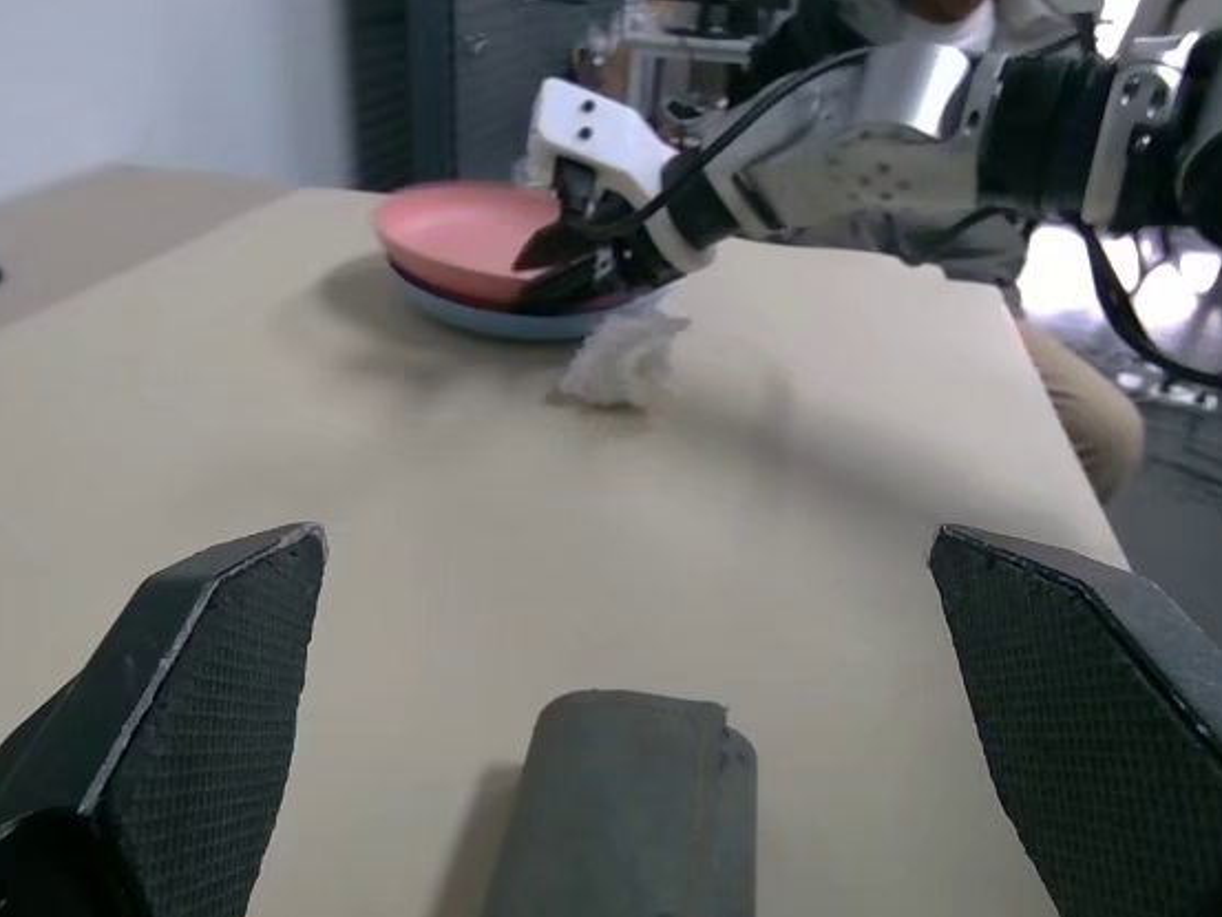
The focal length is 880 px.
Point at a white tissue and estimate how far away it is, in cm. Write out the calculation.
Pixel: (617, 372)
Edges: (602, 406), (641, 309)
Apparent span = √((641 − 602)² + (406 − 309)²) = 105 px
True span ≈ 5.2 cm
Distance = focal length × true span ÷ apparent span = 880 × 5.2 ÷ 105 = 43.6 cm
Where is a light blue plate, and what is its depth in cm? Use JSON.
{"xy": [489, 323], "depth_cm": 50.0}
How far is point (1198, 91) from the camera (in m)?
0.302
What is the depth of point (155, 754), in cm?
6.3
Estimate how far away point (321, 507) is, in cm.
36.4
